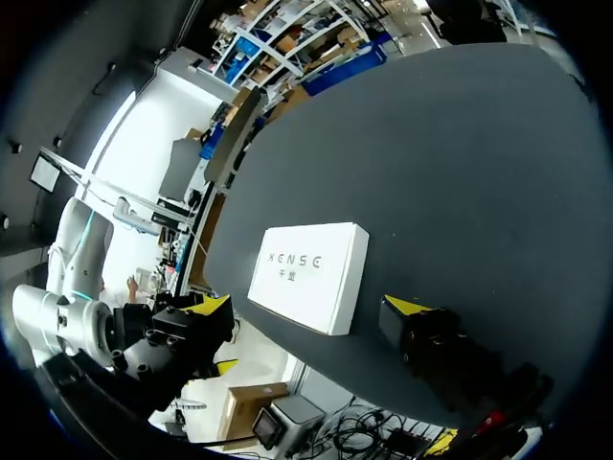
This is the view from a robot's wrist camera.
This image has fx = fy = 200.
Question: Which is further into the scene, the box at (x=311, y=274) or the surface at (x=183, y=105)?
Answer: surface at (x=183, y=105)

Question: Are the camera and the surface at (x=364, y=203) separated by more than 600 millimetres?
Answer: No

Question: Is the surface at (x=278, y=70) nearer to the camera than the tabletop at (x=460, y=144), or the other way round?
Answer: tabletop at (x=460, y=144)

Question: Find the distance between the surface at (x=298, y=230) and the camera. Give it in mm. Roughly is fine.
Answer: 303

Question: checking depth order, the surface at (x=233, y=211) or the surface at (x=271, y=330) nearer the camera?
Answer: surface at (x=271, y=330)

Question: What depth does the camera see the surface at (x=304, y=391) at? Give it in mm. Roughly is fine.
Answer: 908

